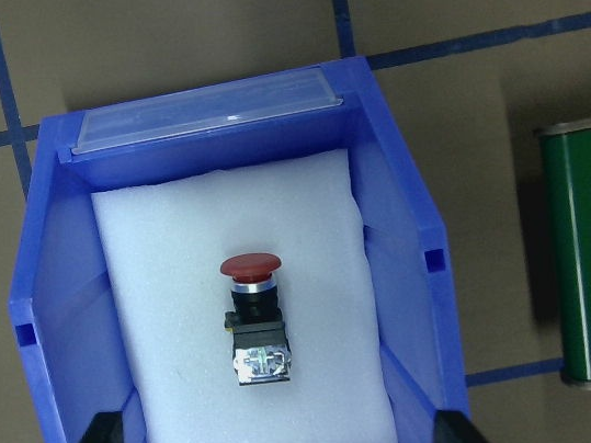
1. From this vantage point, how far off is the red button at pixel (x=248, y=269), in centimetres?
30.3cm
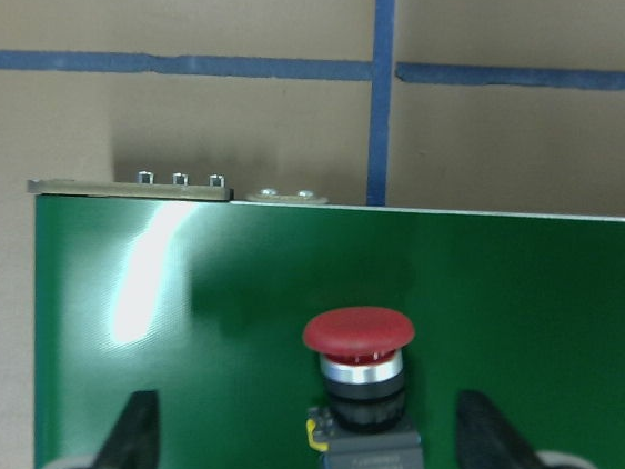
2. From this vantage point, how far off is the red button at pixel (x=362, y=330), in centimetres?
19.7cm
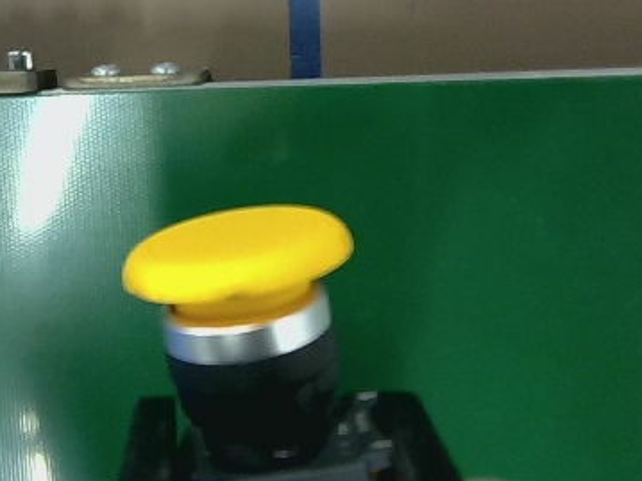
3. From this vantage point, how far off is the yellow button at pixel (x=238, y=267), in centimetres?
14.1cm
